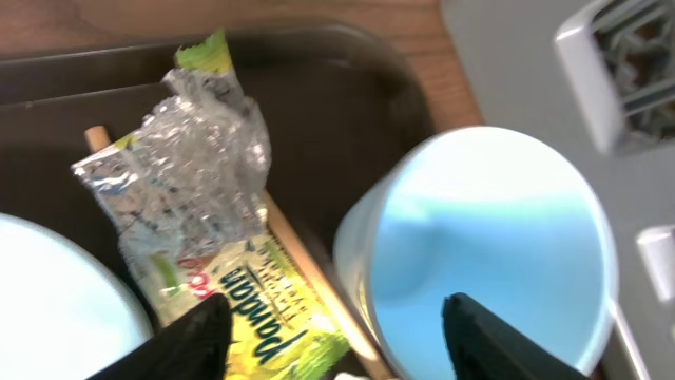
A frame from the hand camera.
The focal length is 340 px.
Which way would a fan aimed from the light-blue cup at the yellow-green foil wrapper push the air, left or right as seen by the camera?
left
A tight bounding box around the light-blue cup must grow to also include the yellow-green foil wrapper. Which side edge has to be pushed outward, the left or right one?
left
